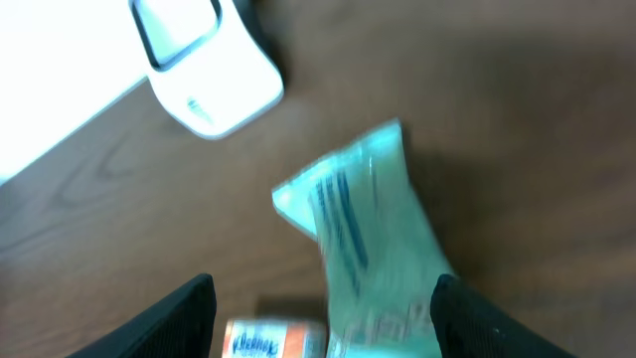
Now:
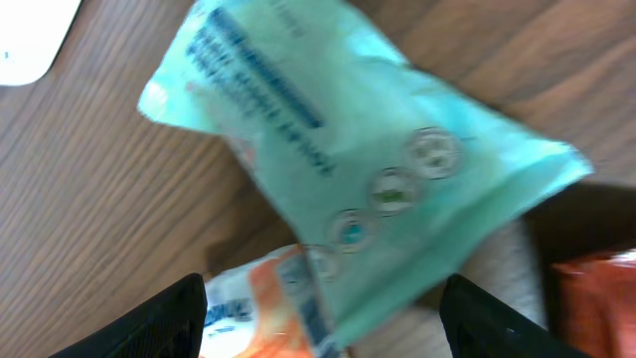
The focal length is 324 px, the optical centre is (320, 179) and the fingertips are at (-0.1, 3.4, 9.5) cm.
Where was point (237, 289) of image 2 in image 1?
[274, 335]
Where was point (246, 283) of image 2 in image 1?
[283, 335]
